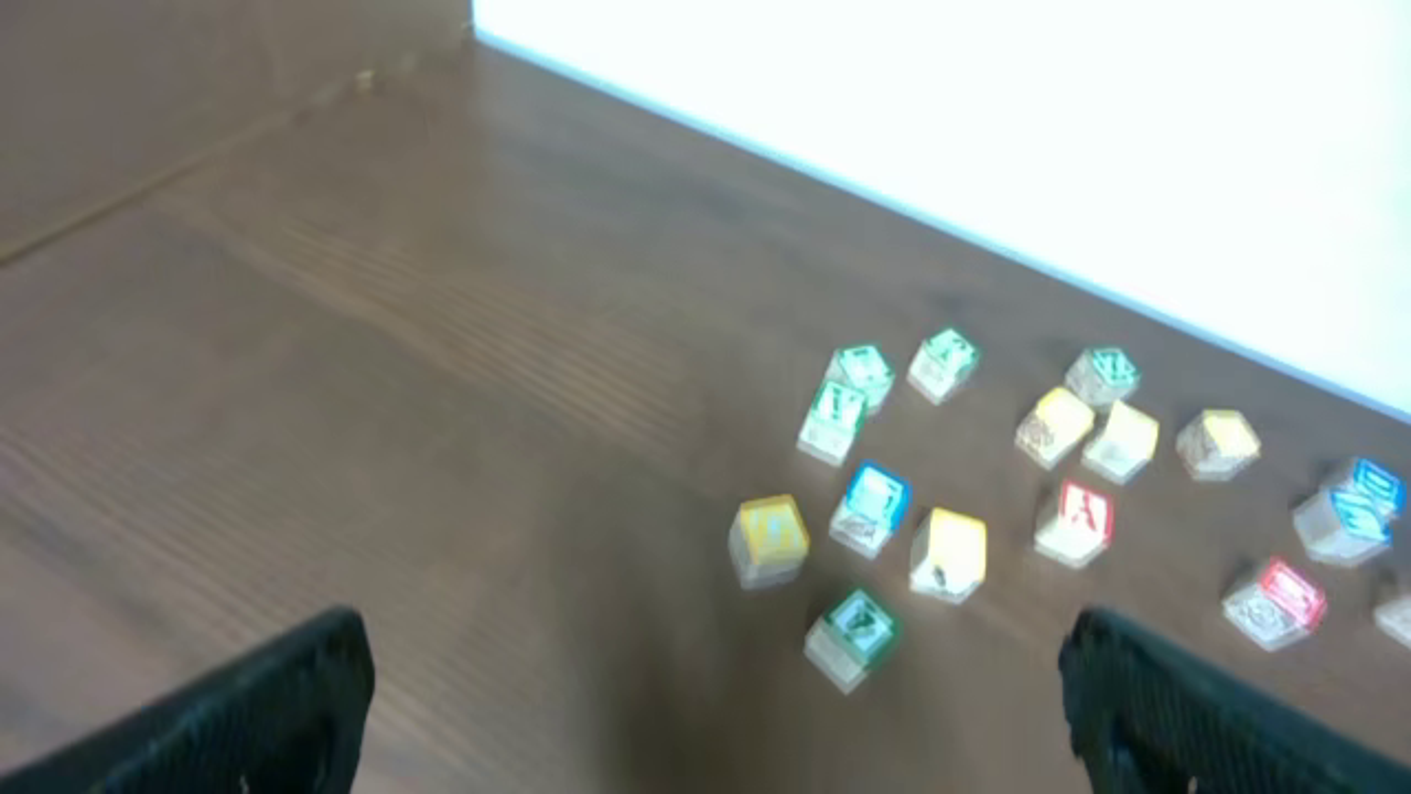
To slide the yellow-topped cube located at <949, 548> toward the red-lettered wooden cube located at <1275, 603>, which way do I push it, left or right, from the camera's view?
right

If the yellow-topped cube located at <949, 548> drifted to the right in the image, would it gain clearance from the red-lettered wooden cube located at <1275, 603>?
no

